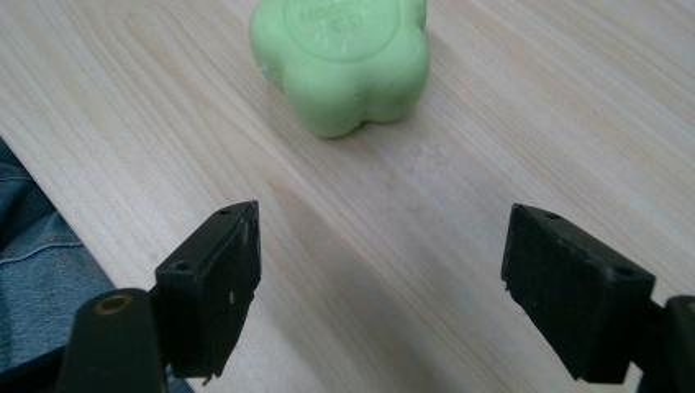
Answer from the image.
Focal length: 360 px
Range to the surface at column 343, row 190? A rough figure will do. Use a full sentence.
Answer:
The surface at column 343, row 190 sits 140 millimeters from the camera.
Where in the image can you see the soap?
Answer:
column 345, row 56
